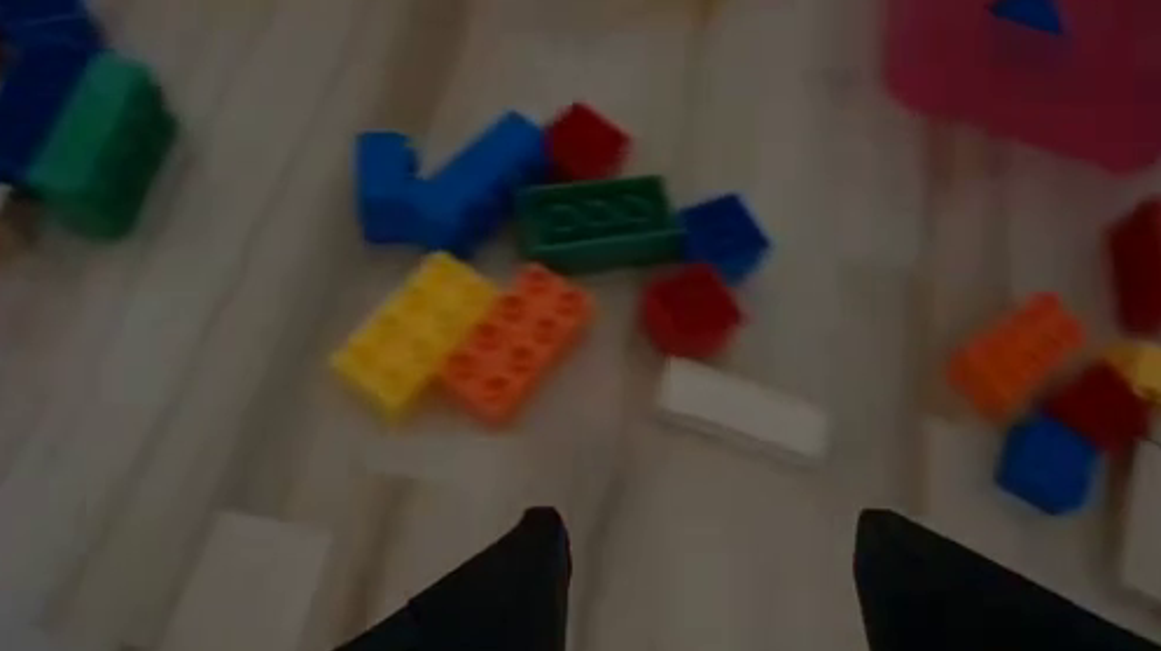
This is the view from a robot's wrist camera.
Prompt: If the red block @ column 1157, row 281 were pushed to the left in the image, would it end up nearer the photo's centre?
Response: yes

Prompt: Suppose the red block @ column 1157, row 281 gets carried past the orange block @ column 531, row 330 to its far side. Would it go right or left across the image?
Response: left

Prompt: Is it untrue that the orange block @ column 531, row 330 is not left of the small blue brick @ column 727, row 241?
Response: yes

